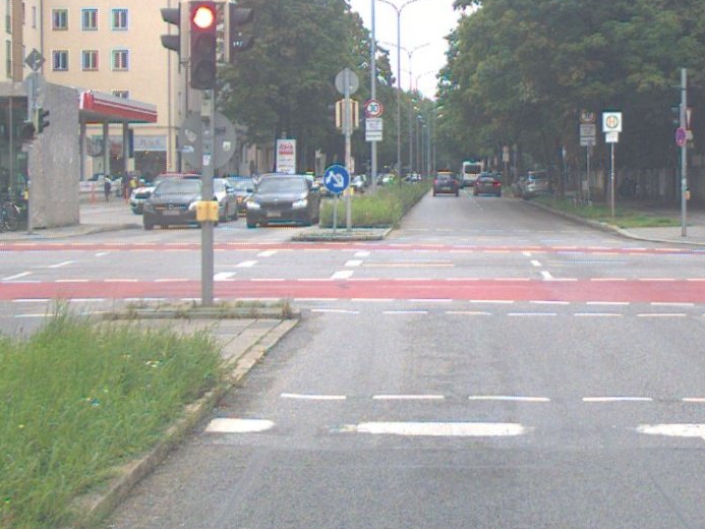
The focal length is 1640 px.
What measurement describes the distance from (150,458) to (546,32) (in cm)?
4678

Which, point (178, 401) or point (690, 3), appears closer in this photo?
point (178, 401)

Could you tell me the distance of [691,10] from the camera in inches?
2176

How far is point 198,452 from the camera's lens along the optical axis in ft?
29.6

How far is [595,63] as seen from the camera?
5367 centimetres

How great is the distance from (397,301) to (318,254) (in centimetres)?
1083

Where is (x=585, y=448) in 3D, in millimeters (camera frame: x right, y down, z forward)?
(1279, 963, 9016)

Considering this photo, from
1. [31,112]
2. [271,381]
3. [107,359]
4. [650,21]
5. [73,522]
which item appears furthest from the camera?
[650,21]

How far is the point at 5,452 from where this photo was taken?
6.72 meters

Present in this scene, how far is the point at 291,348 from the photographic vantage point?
14.1 meters

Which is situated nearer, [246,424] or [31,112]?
[246,424]

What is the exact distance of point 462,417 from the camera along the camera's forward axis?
10335 mm

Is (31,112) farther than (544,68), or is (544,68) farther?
(544,68)

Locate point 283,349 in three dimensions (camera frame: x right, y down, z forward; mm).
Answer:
(-578, 683, 14059)

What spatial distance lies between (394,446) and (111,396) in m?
1.61

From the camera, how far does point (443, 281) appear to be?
2280 centimetres

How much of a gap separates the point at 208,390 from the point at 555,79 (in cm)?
4747

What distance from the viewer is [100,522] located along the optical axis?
6731 millimetres

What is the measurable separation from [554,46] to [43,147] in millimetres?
17924

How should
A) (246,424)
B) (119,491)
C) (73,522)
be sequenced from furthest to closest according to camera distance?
1. (246,424)
2. (119,491)
3. (73,522)

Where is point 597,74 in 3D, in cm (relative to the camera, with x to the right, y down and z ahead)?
(858, -635, 5697)

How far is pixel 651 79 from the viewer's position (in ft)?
173

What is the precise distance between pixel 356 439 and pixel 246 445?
2.03 feet
